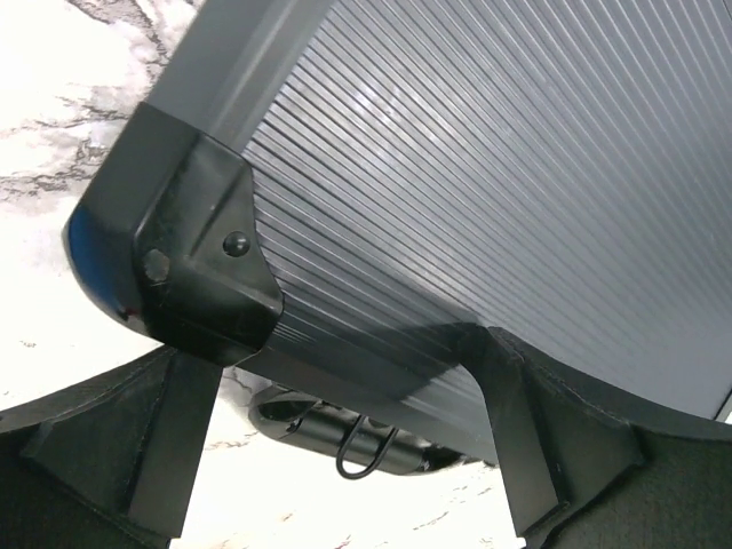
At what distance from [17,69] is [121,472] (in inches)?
5.85

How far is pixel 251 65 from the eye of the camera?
98 millimetres

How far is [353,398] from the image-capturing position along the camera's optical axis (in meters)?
0.140

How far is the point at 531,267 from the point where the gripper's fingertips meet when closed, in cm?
6.6

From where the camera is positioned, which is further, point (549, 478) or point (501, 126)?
point (501, 126)

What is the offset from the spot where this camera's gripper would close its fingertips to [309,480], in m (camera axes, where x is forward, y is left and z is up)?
(0.113, 0.029, -0.099)

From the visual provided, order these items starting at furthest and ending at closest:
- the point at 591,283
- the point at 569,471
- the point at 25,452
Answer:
1. the point at 591,283
2. the point at 569,471
3. the point at 25,452

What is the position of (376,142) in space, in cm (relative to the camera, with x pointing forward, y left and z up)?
(12.0, -0.2, 3.7)

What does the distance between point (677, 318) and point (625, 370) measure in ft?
0.123

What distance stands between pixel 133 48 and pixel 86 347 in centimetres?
12.2

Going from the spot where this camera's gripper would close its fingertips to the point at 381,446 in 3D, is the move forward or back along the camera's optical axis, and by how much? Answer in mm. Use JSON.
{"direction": "forward", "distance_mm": 101}

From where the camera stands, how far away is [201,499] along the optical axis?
0.767ft

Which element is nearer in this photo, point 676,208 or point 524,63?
point 524,63

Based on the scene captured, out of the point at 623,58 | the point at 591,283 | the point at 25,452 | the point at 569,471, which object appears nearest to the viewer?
the point at 25,452

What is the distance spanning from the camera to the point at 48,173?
0.166 metres

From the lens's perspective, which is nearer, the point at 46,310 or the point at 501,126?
the point at 501,126

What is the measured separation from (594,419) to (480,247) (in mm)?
75

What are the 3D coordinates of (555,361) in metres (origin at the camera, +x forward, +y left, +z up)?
(0.107, -0.044, -0.020)

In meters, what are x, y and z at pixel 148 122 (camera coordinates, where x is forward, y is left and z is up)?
(0.092, 0.046, 0.033)

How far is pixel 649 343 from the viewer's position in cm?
20.0

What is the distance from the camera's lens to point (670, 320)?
202mm

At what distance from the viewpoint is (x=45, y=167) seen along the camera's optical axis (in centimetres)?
16.5

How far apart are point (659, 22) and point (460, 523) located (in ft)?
1.088

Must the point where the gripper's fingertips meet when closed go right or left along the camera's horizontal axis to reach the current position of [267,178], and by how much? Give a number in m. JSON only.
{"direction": "left", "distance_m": 0.018}

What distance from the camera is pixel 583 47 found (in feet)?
0.445

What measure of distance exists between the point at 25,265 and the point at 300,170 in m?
0.131

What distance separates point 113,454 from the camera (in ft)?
0.279
